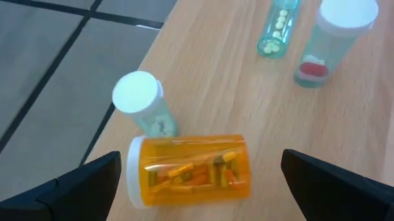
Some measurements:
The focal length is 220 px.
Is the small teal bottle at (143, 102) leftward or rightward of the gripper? From what I can see, left.
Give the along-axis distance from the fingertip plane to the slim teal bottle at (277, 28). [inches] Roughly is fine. 4 in forward.
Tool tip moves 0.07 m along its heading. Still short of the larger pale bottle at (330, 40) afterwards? no
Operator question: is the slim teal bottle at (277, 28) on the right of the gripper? yes
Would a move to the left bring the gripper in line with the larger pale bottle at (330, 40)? no
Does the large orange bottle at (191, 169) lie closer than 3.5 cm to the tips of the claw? yes
